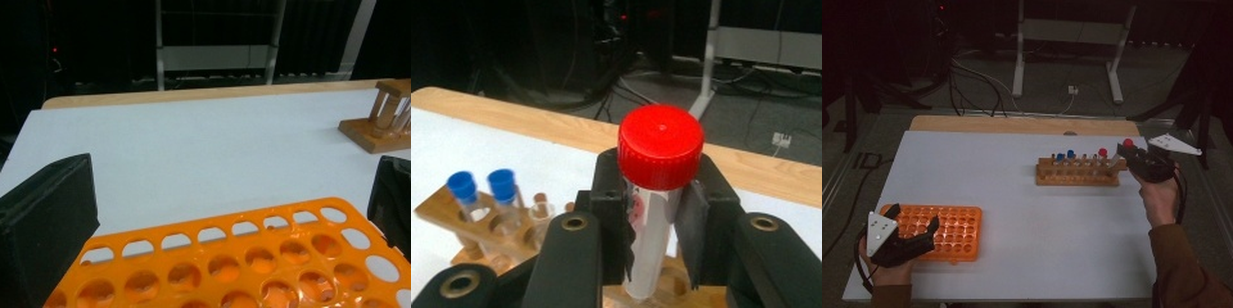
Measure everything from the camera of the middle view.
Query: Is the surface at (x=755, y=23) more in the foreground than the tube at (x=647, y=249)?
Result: No.
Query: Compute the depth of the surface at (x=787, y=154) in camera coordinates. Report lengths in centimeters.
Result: Roughly 134.3 cm.
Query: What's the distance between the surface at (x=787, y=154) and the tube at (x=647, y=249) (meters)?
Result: Roughly 1.444 m.
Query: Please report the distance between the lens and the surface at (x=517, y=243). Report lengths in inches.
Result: Roughly 8.1 in.
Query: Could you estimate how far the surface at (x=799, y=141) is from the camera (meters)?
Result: Roughly 1.407 m.
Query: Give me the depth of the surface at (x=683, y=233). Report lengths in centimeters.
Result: Roughly 8.7 cm.
